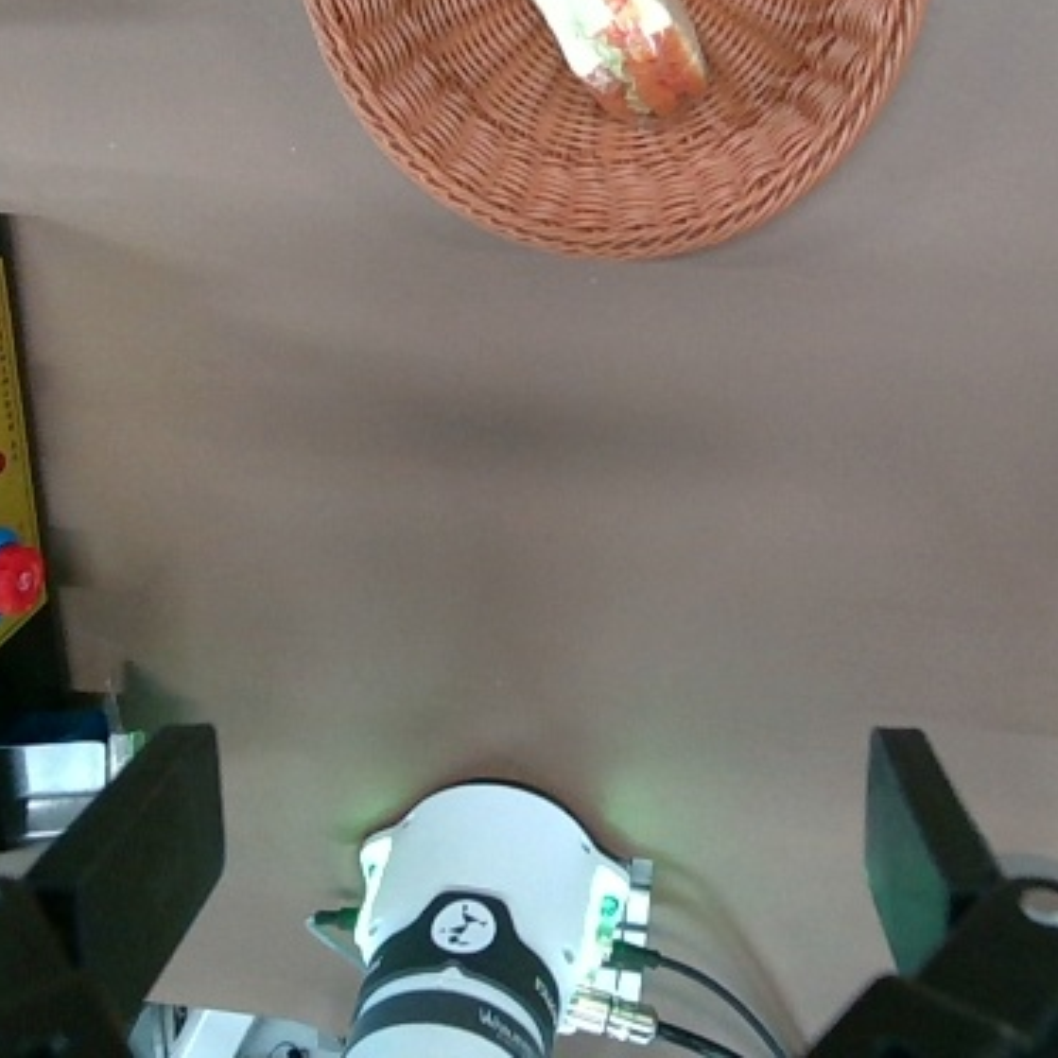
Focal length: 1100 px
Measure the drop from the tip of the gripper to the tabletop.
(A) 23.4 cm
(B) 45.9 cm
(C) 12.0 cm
B
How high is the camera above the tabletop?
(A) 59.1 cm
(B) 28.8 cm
A
